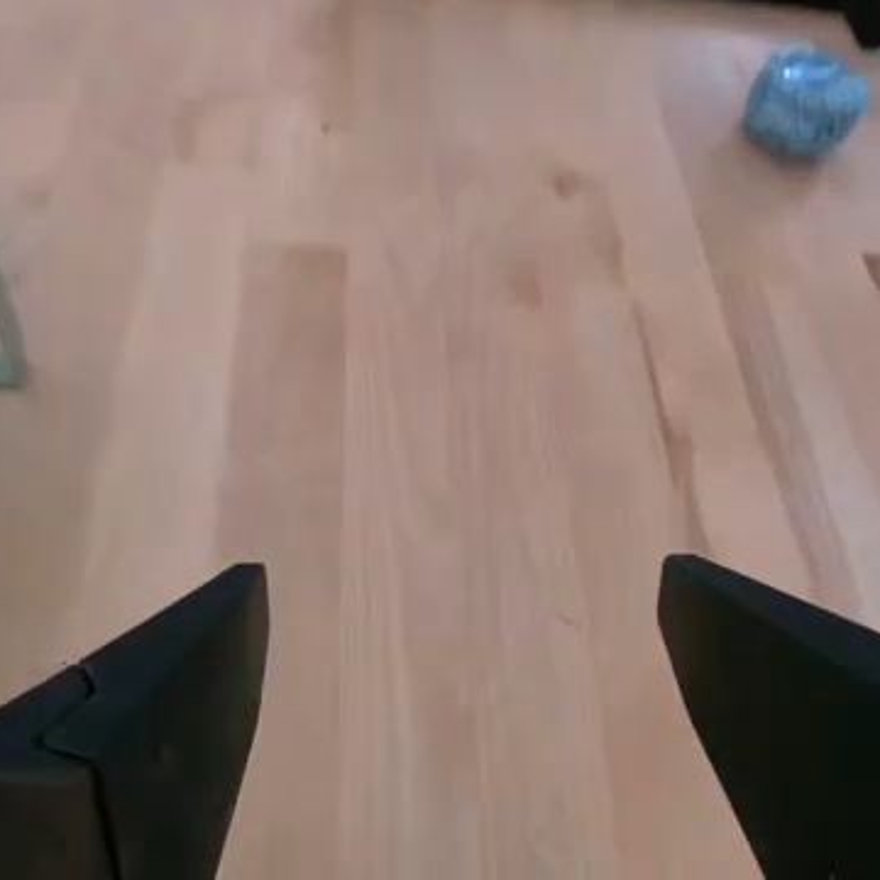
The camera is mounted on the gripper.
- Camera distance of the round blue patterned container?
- 0.441 metres
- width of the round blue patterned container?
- 0.061 metres
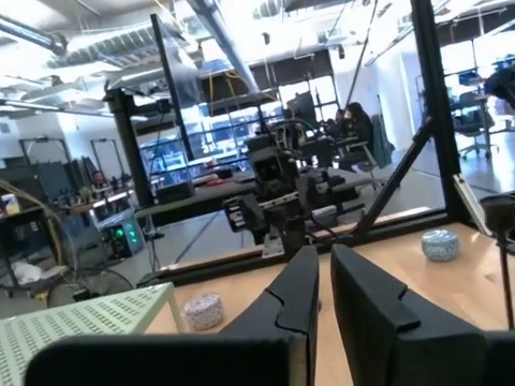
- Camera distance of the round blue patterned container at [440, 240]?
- 0.595 metres
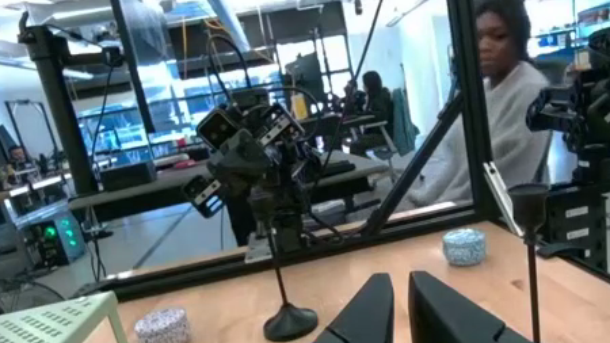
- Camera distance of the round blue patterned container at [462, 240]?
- 0.625 metres
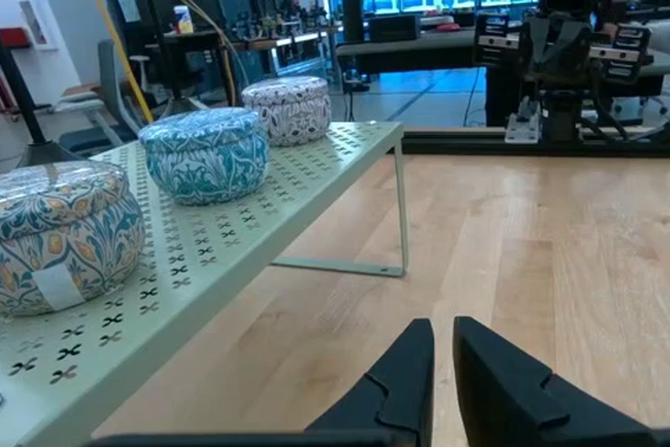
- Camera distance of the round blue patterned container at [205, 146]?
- 0.212 metres
